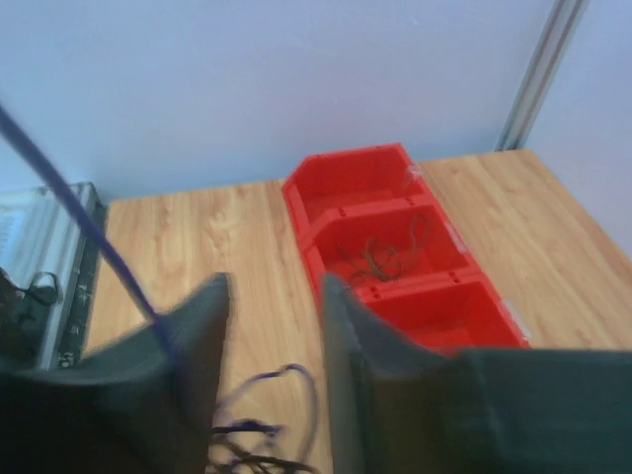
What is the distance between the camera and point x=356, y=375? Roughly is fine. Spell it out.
Sixty-six millimetres.
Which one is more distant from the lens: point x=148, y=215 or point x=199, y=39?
Point x=148, y=215.
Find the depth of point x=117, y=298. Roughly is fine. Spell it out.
Five hundred twenty-six millimetres.
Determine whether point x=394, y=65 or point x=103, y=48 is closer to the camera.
Point x=103, y=48.
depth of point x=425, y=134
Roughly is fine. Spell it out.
Seven hundred forty millimetres.
